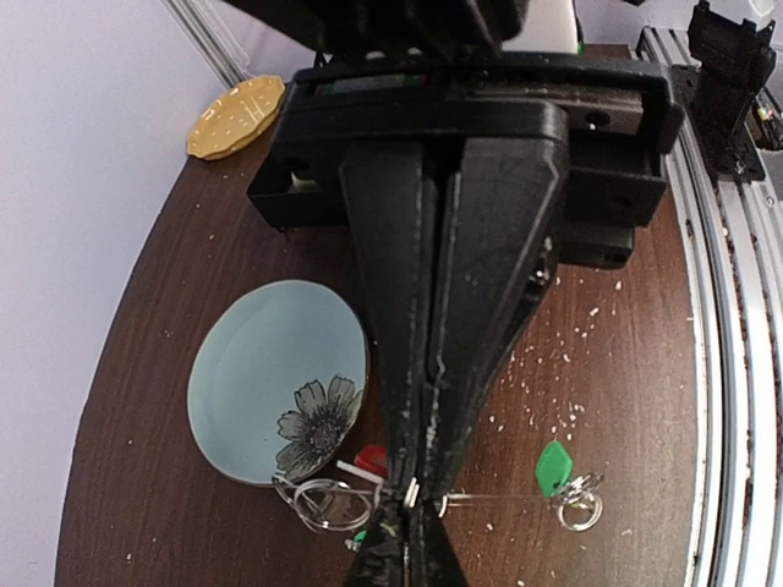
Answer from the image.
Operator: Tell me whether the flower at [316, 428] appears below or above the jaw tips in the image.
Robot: above
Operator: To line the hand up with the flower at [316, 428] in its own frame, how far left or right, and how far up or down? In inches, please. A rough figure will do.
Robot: left: 3 in, then down: 6 in
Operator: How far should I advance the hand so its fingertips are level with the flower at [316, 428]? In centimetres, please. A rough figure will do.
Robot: roughly 19 cm
